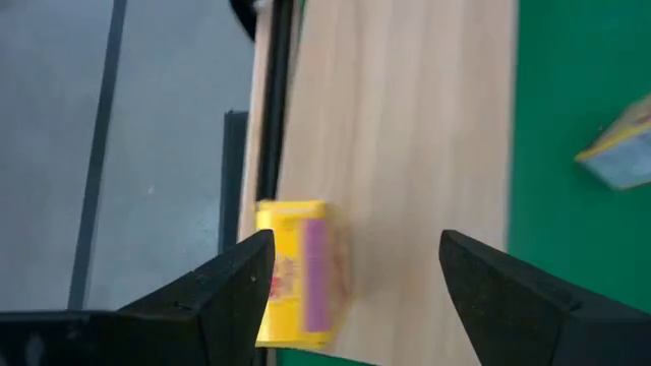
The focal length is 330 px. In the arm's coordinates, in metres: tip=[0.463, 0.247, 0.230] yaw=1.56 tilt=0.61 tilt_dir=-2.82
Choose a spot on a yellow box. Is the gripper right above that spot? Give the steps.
Yellow box: pixel (310, 293)
Where the gripper would land: (389, 254)
Offset right in the image ~ -0.031 m
Offset up in the image ~ -0.020 m
Image right, in the arm's axes = (cos(yaw), sin(yaw)) = (cos(1.56), sin(1.56)) = (0.011, 1.000)
Image up, in the arm's axes = (-sin(yaw), cos(yaw)) = (-1.000, 0.011)
Move = offset right * image right + offset up * image up = -0.031 * (0.011, 1.000) + (-0.020) * (-1.000, 0.011) = (0.020, -0.031) m
Target = tip + move = (0.463, 0.247) + (0.020, -0.031) = (0.483, 0.216) m
Length of the move = sqrt(0.020**2 + (-0.031)**2) = 0.037 m
Lined up (within 0.02 m)? 0.037 >= 0.02, so no
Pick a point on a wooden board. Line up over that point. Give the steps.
Wooden board: pixel (397, 147)
Where the gripper would land: (389, 254)
Offset right in the image ~ 0.011 m
Offset up in the image ~ 0.091 m
Image right, in the arm's axes = (cos(yaw), sin(yaw)) = (cos(1.56), sin(1.56)) = (0.011, 1.000)
Image up, in the arm's axes = (-sin(yaw), cos(yaw)) = (-1.000, 0.011)
Move = offset right * image right + offset up * image up = 0.011 * (0.011, 1.000) + 0.091 * (-1.000, 0.011) = (-0.091, 0.012) m
Target = tip + move = (0.463, 0.247) + (-0.091, 0.012) = (0.372, 0.259) m
Length of the move = sqrt((-0.091)**2 + 0.012**2) = 0.092 m
Lined up to begin with (within 0.02 m)? 0.092 >= 0.02, so no
